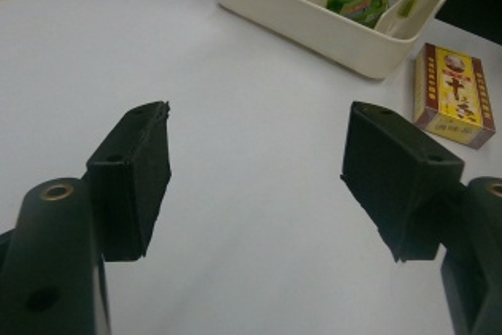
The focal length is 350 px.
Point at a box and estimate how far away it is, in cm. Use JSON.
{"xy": [453, 110], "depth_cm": 29.3}
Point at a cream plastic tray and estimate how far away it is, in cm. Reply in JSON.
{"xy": [369, 50], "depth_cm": 31.9}
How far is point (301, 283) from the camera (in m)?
0.195
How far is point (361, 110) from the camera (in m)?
0.099
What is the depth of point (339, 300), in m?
0.192
